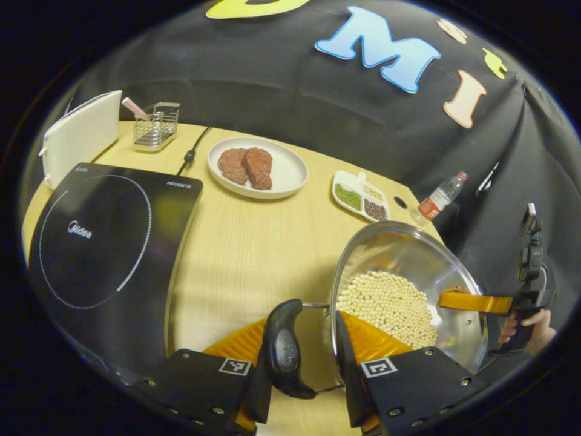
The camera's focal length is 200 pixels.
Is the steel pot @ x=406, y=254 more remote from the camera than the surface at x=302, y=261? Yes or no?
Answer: No
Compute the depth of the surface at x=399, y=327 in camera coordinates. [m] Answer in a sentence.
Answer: That's 0.162 m.
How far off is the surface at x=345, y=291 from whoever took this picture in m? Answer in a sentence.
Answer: The depth is 0.187 m.
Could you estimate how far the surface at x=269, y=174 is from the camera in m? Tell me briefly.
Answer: Maybe 0.372 m.
